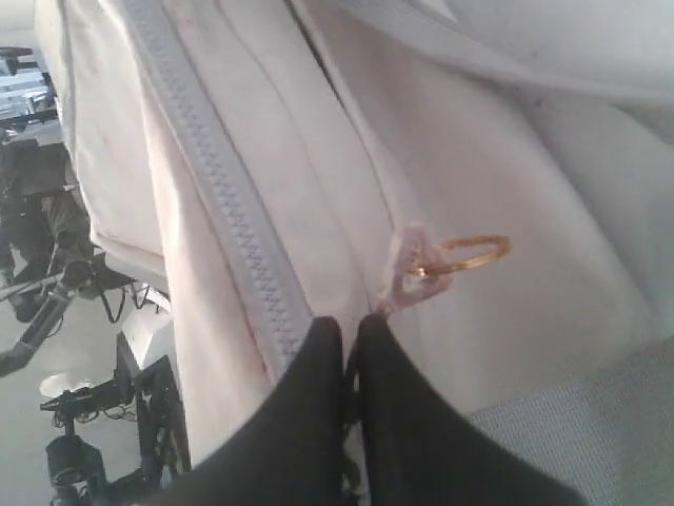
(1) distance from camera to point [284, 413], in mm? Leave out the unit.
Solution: 79
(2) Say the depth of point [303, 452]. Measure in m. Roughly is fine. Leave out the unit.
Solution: 0.07
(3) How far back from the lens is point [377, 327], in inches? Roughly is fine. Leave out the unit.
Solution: 4
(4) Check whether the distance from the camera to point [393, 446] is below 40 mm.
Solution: nope
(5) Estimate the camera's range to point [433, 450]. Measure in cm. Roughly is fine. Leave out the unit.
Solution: 7
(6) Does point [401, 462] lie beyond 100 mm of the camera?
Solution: nope
